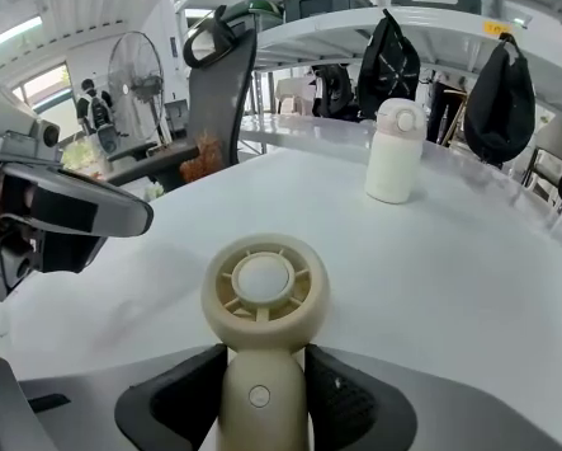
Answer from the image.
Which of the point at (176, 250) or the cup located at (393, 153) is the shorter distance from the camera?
point at (176, 250)
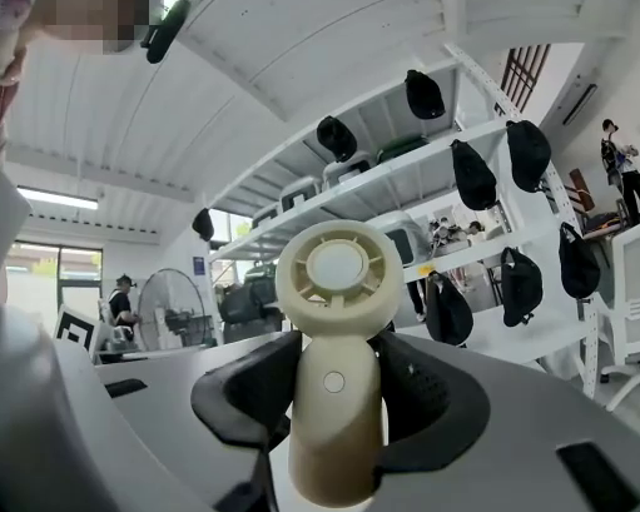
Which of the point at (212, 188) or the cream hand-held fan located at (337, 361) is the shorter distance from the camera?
cream hand-held fan located at (337, 361)
